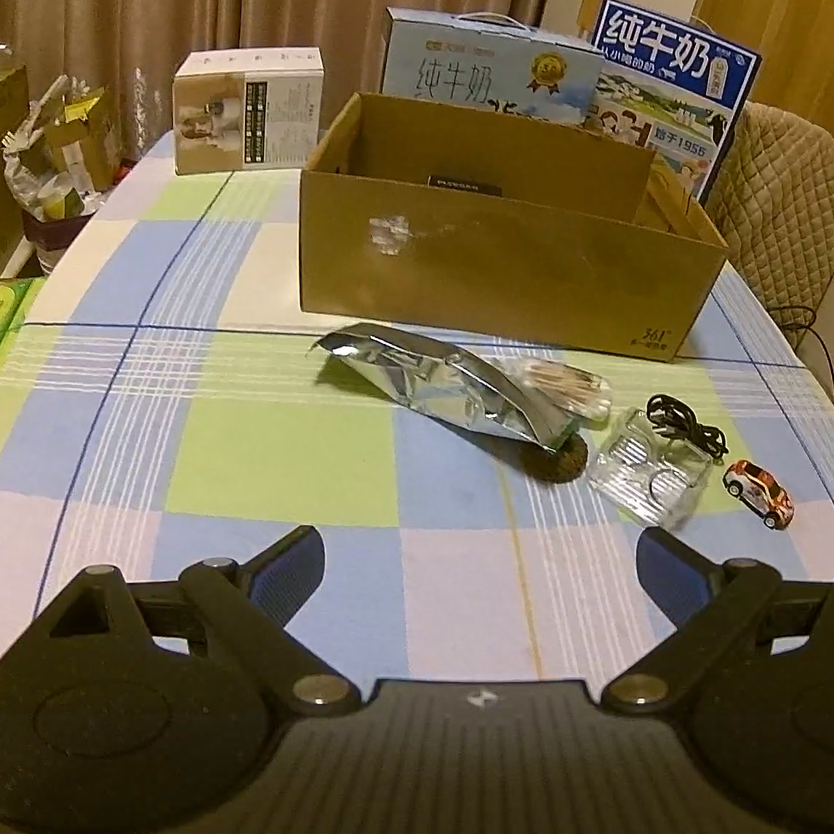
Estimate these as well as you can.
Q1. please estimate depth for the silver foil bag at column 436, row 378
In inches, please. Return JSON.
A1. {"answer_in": 13.9}

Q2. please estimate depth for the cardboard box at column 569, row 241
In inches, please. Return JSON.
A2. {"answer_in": 15.0}

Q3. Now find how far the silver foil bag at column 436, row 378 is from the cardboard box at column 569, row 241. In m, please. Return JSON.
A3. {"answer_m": 0.141}

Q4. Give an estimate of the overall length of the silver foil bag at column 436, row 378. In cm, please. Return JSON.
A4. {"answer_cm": 18.6}

